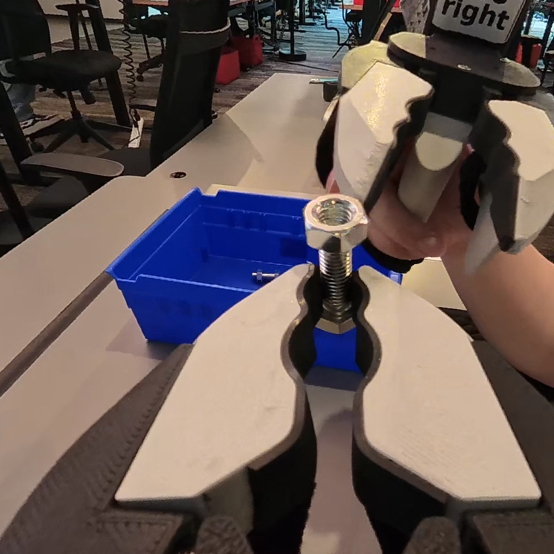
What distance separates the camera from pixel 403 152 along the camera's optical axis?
203 mm

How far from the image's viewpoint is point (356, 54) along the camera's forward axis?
0.18m

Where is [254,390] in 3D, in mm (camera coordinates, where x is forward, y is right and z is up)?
(83, -4, -22)

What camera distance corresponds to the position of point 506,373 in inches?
3.12

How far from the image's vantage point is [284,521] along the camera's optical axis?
12.88 inches

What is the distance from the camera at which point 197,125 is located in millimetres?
1531

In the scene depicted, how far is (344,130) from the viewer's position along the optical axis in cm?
13.8

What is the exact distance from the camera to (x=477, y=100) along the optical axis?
180 millimetres

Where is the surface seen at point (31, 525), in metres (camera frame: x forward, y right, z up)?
(0.065, -0.035, -0.036)

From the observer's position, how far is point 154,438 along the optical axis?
0.249 ft

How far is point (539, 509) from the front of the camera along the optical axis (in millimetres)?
56
